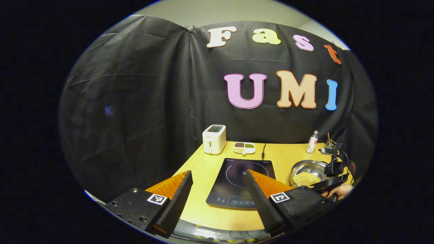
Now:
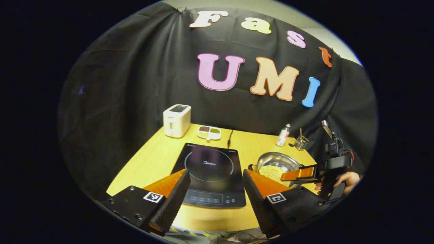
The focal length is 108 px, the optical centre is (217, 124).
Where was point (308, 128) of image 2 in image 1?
[335, 130]
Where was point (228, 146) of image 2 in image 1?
[262, 158]
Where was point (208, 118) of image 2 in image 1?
[242, 135]
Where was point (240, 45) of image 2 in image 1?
[259, 61]
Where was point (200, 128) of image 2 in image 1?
[235, 145]
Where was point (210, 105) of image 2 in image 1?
[243, 123]
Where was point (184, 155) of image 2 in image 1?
[225, 168]
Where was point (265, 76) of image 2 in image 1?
[288, 89]
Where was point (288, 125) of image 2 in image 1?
[315, 132]
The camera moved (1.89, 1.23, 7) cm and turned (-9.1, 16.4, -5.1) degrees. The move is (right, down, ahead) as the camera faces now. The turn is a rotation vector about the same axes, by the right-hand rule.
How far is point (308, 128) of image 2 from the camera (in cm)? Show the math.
Match in image 1: (335, 130)
Lens distortion: too large to triangulate
Depth ≈ 71.1 cm
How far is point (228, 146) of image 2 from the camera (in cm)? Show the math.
Match in image 1: (262, 158)
Lens distortion: too large to triangulate
Depth ≈ 59.9 cm
